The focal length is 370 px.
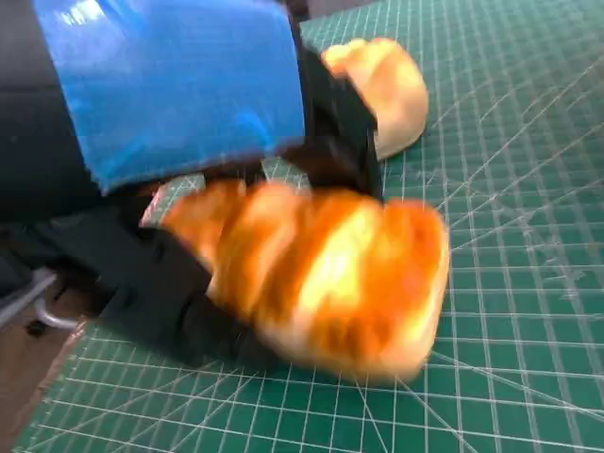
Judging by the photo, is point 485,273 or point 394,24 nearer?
point 485,273

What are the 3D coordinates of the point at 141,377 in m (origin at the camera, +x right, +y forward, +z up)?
(-0.068, 0.157, -0.063)

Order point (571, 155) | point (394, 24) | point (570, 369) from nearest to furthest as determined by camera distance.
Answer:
point (570, 369) → point (571, 155) → point (394, 24)

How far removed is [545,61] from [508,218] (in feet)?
0.411

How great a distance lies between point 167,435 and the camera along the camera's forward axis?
13.6cm

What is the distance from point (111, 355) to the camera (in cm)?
16.9

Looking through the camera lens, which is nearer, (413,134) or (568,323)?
(568,323)

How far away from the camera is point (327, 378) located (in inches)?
5.18

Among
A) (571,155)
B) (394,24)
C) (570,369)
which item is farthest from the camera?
(394,24)

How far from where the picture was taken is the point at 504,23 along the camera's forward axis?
258 millimetres

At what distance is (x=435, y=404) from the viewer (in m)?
0.116

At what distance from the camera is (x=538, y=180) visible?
0.524 feet

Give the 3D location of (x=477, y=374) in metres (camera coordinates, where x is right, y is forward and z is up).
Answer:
(0.056, 0.118, -0.047)

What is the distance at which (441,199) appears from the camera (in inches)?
6.69

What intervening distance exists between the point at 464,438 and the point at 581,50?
0.732 ft

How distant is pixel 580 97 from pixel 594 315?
12.5 centimetres

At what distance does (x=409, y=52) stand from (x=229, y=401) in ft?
0.854

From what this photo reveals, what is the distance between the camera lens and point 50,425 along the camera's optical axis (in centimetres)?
15.5

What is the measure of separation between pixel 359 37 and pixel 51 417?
33.6 centimetres

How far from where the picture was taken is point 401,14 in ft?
1.060

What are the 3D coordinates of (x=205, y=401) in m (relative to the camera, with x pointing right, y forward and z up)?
(-0.036, 0.140, -0.066)
